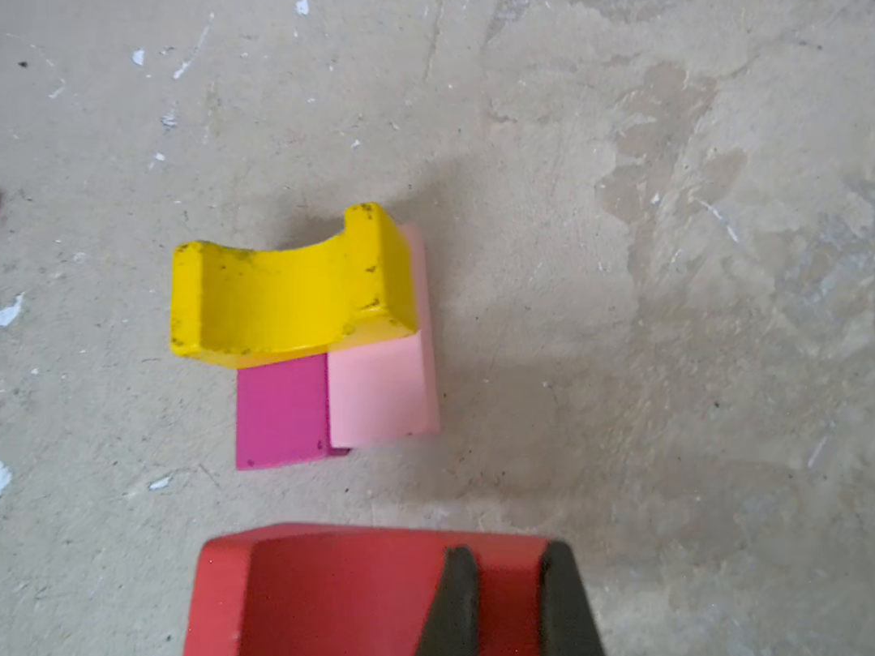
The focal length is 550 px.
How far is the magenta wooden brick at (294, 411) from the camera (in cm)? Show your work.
True size ≈ 2.9 cm
Endpoints: (236, 423), (329, 405)
Apparent size = √((329 − 236)² + (423 − 405)²) = 95 px
Distance from the camera = focal length × true size ÷ apparent size = 550 × 2.9 ÷ 95 = 16.8 cm
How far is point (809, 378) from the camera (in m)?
0.157
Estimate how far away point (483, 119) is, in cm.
19.5
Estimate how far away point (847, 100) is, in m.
0.179
